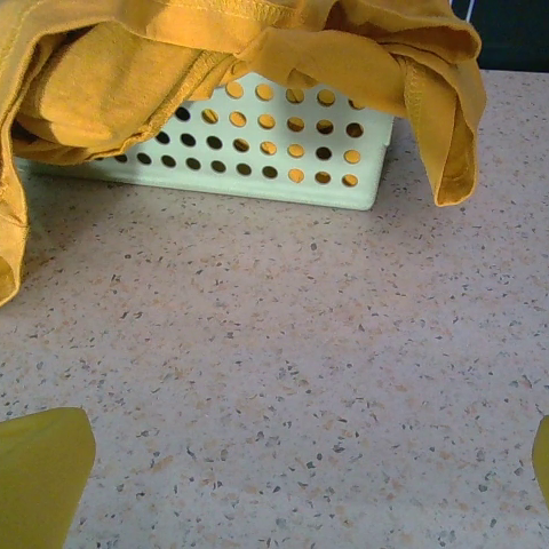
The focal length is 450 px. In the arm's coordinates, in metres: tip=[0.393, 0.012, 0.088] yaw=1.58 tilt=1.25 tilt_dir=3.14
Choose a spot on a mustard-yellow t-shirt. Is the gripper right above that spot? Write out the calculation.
Mustard-yellow t-shirt: pixel (111, 69)
Spot straight below the gripper: (303, 536)
Gap right in the picture: about -0.075 m
Gap up in the picture: about 0.125 m
Picture right, in the arm's axes = (cos(yaw), sin(yaw)) = (cos(1.58), sin(1.58)) = (-0.009, 1.000)
Picture up, in the arm's axes = (-sin(yaw), cos(yaw)) = (-1.000, -0.009)
Move = gap right * picture right + gap up * picture up = -0.075 * (-0.009, 1.000) + 0.125 * (-1.000, -0.009) = (-0.124, -0.076) m
New position = tip + move = (0.393, 0.012) + (-0.124, -0.076) = (0.269, -0.064) m
Distance to move = sqrt((-0.124)^2 + (-0.076)^2) = 0.145 m
Lined up (within 0.02 m)? 0.145 >= 0.02, so no
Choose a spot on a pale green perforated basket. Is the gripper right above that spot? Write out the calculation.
Pale green perforated basket: pixel (283, 159)
Spot straight below the gripper: (303, 536)
Gap right in the picture: about -0.015 m
Gap up in the picture: about 0.168 m
Picture right, in the arm's axes = (cos(yaw), sin(yaw)) = (cos(1.58), sin(1.58)) = (-0.009, 1.000)
Picture up, in the arm's axes = (-sin(yaw), cos(yaw)) = (-1.000, -0.009)
Move = gap right * picture right + gap up * picture up = -0.015 * (-0.009, 1.000) + 0.168 * (-1.000, -0.009) = (-0.168, -0.017) m
New position = tip + move = (0.393, 0.012) + (-0.168, -0.017) = (0.225, -0.005) m
Distance to move = sqrt((-0.168)^2 + (-0.017)^2) = 0.169 m
Lined up (within 0.02 m)? 0.169 >= 0.02, so no
